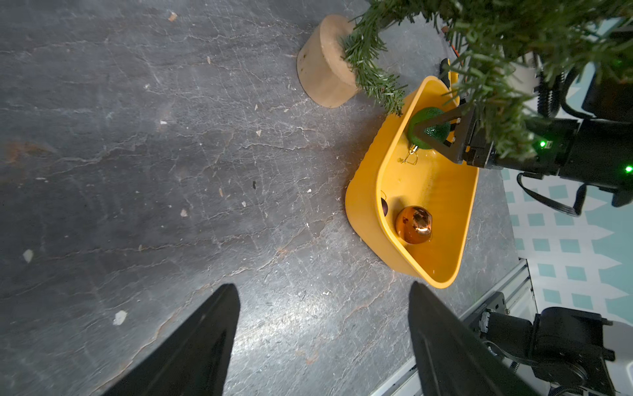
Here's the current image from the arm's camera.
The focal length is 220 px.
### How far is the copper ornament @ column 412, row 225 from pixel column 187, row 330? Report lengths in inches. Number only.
11.3

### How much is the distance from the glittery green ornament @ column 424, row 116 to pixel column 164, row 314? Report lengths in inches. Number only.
14.3

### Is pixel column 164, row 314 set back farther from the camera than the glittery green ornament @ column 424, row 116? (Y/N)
N

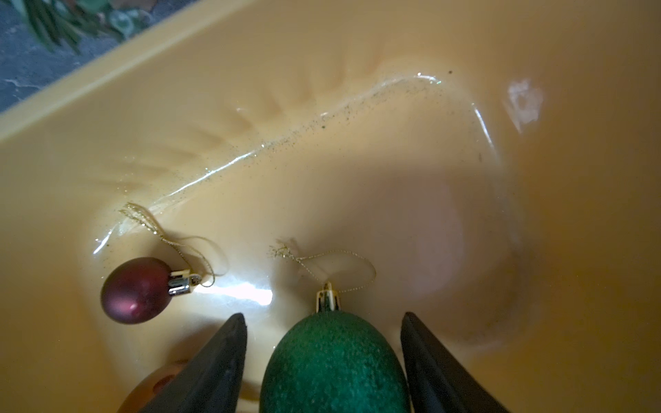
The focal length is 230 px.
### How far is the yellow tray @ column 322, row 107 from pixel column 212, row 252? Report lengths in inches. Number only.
3.5

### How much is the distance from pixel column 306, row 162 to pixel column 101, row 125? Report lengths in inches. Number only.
2.9

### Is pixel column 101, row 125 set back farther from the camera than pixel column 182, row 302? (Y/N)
N

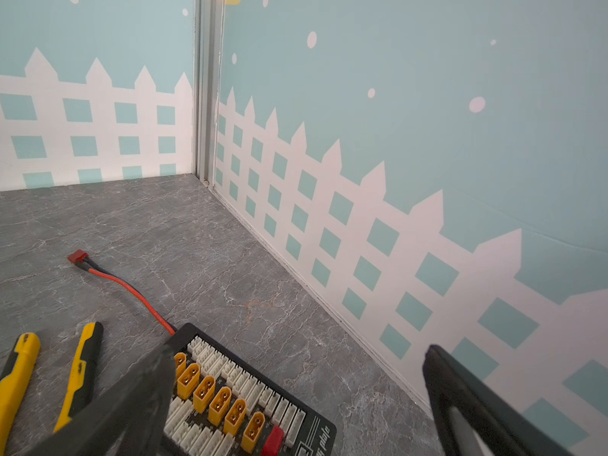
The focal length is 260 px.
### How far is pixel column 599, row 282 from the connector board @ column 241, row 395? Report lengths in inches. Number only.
10.3

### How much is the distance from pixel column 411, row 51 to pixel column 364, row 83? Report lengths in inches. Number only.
1.9

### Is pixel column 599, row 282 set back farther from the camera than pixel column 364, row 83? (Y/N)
N

